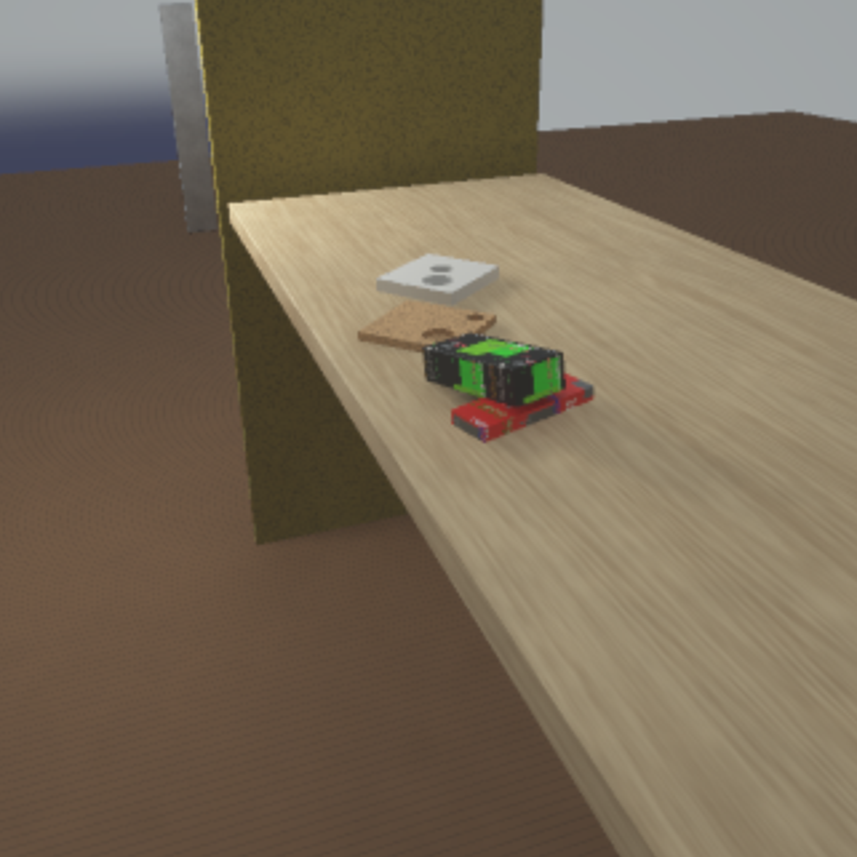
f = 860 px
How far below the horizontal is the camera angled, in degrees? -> 28°
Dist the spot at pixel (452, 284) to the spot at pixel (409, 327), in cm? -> 11.0cm
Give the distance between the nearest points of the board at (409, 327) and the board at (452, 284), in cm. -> 2.3cm
